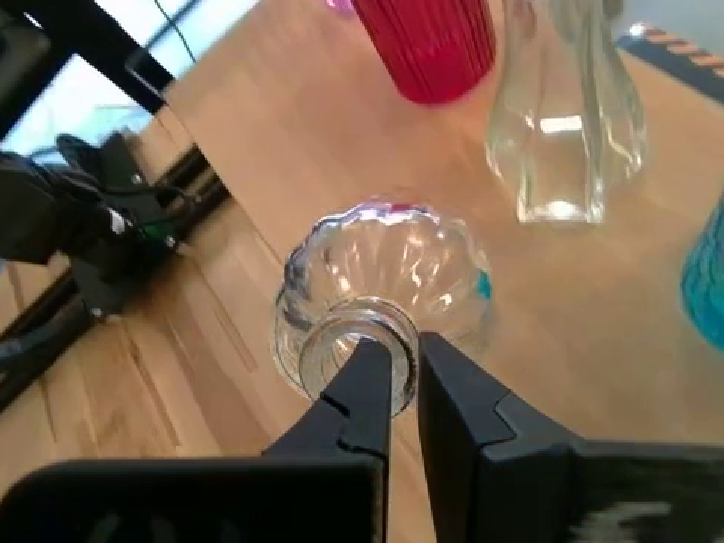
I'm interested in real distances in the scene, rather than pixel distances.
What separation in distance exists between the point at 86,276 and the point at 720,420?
1.757 feet

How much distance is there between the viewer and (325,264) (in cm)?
13.3

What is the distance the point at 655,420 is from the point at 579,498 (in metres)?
0.172

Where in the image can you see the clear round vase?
[382, 279]

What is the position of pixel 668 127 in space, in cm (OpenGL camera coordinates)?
(13.4, 6.3, -21.5)

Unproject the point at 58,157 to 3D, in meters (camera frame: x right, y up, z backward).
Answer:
(-0.347, 0.130, -0.551)

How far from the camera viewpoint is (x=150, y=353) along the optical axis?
48.1cm

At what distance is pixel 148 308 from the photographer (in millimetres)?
502

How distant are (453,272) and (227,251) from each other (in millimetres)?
392

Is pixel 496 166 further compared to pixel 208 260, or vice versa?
pixel 208 260

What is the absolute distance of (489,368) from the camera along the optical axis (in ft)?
0.693

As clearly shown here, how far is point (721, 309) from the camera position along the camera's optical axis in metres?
0.160

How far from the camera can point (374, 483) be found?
3.5cm

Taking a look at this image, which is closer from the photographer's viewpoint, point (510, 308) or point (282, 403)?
point (510, 308)

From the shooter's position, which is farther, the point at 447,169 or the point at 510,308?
the point at 447,169

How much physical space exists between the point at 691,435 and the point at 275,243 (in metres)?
0.210

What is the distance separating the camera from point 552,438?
63mm

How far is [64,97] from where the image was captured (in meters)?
1.926
